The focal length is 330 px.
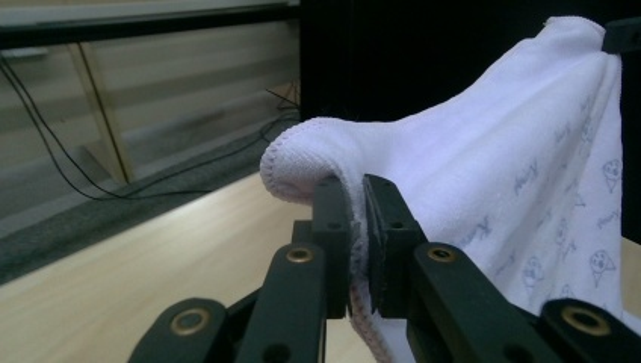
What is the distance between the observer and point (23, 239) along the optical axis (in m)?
1.15

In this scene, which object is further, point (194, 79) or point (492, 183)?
point (194, 79)

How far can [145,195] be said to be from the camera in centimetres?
138.9

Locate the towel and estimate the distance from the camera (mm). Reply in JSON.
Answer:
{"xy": [513, 165], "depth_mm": 173}

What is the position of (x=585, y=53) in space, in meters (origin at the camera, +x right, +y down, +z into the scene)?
(0.221, -0.107, 0.272)

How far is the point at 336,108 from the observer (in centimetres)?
148.4

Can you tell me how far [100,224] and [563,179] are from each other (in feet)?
4.74

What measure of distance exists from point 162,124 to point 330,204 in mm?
1975

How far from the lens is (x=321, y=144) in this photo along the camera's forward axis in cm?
11.1

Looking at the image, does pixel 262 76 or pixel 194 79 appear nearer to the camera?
pixel 194 79

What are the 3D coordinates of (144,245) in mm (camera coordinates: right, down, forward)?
(-210, 76, 389)

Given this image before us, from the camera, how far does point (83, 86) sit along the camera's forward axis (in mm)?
1162

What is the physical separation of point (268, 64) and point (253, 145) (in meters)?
0.45

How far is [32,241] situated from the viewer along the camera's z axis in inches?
45.33

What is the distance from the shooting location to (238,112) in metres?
2.05

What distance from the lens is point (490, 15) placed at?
93.1 cm

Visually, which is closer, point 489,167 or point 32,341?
point 489,167

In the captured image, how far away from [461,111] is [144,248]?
0.37 m
